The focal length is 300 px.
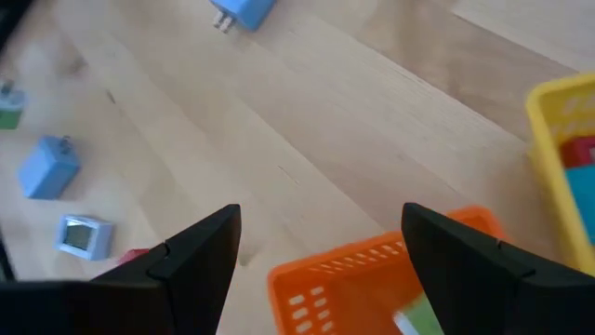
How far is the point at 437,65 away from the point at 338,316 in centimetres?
17.9

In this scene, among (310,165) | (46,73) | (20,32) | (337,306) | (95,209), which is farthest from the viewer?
(20,32)

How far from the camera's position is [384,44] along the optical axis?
0.723ft

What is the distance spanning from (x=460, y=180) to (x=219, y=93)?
207mm

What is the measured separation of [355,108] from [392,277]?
0.117 meters

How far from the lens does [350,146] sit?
216 millimetres

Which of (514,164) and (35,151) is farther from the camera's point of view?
(35,151)

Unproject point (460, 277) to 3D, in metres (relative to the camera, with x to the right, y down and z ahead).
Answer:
(0.041, 0.028, 0.075)

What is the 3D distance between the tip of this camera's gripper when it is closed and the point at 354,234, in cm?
10.2

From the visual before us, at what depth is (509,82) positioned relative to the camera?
18.3 cm

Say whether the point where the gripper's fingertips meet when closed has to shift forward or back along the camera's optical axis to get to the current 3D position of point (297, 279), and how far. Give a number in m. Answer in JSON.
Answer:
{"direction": "forward", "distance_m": 0.061}

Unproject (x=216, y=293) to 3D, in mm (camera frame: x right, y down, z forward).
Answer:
(-22, 35, 83)

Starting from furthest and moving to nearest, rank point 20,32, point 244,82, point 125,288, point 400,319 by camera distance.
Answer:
point 20,32, point 244,82, point 400,319, point 125,288

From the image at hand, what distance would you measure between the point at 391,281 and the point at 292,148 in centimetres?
11.6

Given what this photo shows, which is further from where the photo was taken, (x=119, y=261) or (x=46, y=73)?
(x=46, y=73)

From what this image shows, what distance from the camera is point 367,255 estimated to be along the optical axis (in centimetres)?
16.2

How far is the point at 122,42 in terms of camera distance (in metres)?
0.350

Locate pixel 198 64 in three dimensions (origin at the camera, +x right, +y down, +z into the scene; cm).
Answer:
(-9.5, -9.9, 29.3)

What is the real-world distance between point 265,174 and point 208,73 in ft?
0.392

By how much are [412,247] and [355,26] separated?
190 mm

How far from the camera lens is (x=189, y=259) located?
2.65 inches

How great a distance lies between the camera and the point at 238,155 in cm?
25.3

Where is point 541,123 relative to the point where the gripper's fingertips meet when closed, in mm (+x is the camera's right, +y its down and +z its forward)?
(89, -36, 13)

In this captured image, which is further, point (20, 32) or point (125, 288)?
point (20, 32)

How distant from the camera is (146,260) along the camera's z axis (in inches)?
2.59

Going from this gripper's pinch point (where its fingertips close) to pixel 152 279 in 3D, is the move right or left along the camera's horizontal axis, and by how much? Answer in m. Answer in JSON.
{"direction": "left", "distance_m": 0.038}

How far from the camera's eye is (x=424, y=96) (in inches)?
7.95
